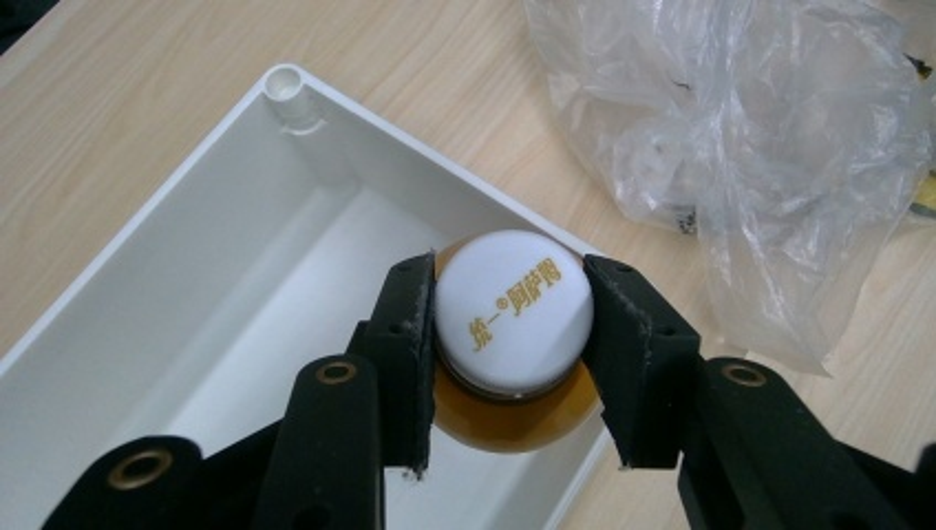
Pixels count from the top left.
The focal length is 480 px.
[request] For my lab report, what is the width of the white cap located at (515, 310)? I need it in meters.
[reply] Just about 0.029m.
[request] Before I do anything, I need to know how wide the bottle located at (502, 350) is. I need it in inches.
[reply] Around 1.1in, I'd say.
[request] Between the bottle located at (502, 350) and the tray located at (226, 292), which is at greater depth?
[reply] The tray is the farther one.
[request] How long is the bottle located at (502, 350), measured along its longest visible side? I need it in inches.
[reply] I make the bottle located at (502, 350) about 1.8in.
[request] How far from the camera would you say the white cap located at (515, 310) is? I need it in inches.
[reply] Its depth is about 3.5in.
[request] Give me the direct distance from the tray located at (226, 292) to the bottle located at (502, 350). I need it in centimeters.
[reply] Approximately 21.9cm.
